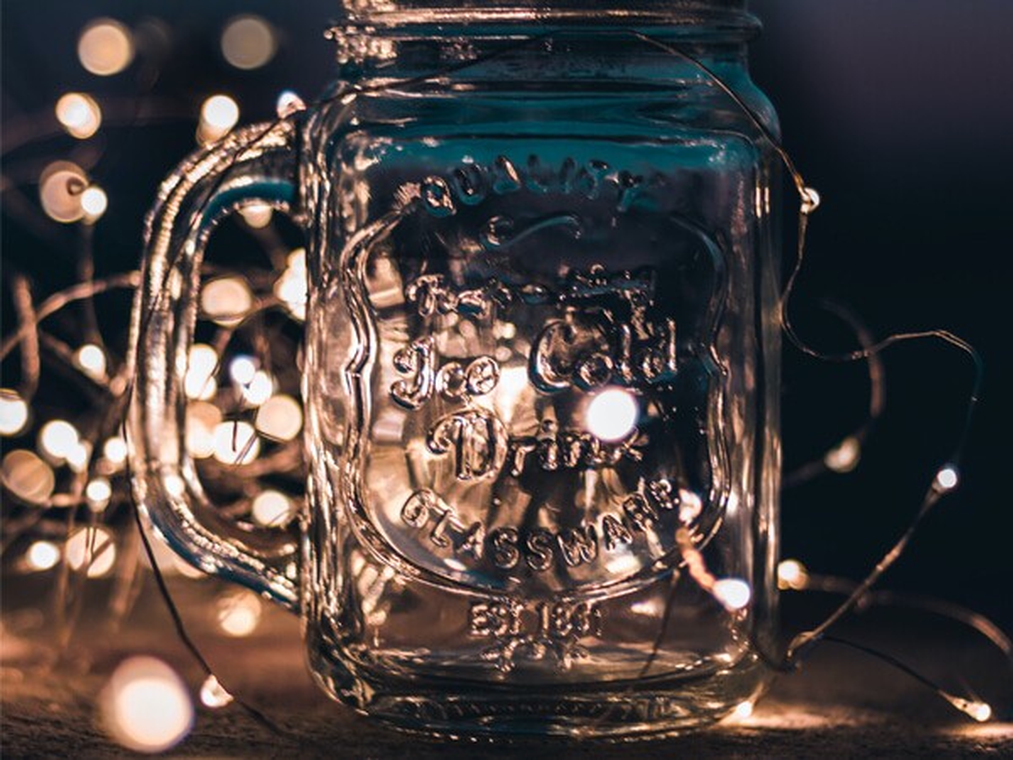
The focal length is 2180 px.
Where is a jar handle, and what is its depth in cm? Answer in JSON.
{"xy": [171, 345], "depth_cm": 38.3}
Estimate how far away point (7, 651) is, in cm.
42.6
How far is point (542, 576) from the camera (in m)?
0.369
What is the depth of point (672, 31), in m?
0.366
